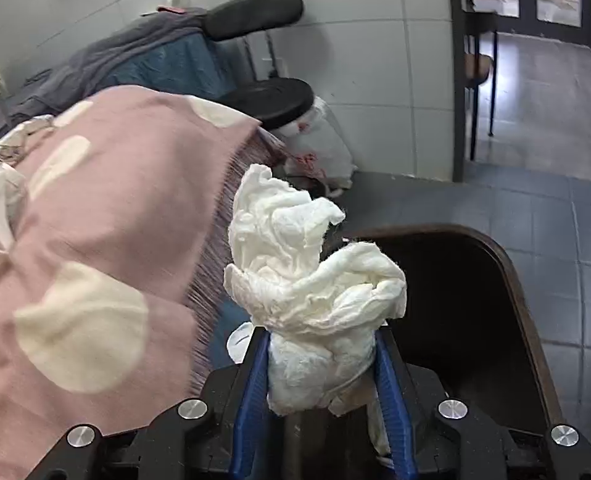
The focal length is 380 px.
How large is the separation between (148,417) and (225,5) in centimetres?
122.6

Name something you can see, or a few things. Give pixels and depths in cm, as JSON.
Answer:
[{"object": "dark bin", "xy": [520, 315], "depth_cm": 28.4}]

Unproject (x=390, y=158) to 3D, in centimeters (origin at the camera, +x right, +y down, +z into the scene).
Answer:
(34.0, -29.8, 132.7)

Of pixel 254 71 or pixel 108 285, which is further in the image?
pixel 254 71

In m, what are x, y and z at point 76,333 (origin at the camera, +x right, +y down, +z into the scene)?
(-0.100, 0.041, 0.148)

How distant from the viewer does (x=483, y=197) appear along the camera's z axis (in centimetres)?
118.2

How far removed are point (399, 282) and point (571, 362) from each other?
89.5 centimetres

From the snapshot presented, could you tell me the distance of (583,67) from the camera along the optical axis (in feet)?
7.593

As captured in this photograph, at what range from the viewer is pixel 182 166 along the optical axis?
0.280 metres

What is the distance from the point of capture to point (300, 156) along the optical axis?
118.1 cm

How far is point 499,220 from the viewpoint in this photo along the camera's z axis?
1.090 m

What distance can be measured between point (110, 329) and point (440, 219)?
3.745ft

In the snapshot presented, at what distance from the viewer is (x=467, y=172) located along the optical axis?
1.295 m

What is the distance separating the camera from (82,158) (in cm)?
26.0

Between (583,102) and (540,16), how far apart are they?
73.15 inches

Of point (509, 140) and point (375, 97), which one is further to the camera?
point (509, 140)

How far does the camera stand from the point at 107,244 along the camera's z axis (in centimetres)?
19.6

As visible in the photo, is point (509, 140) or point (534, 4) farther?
point (534, 4)
